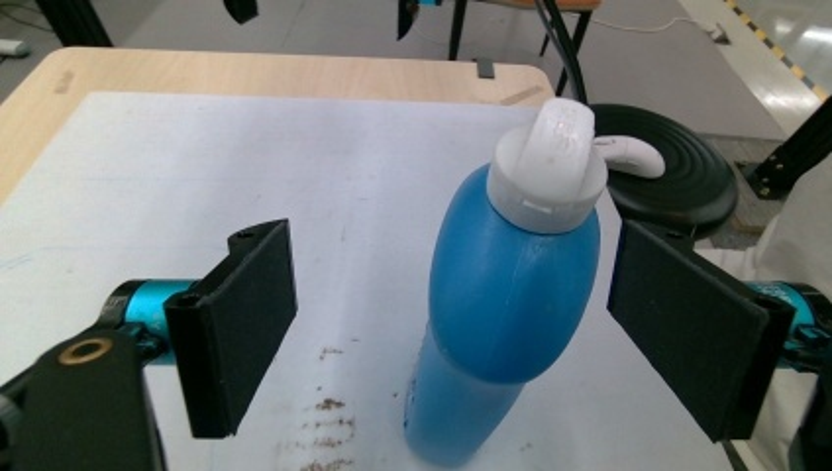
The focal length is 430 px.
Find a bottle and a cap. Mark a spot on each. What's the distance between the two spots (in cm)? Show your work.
Bottle: pixel (515, 254), depth ≈ 12.0 cm
Cap: pixel (546, 171), depth ≈ 10.9 cm
Offset in the image plane ≈ 2.2 cm
Depth offset = 12.0 − 10.9 = 1.1 cm
Distance = √(offset in the image plane² + depth offset²) = √(2.2² + 1.1²) = 2.5 cm
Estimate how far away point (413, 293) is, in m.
0.309
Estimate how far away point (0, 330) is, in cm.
27.0
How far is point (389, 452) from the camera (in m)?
0.243
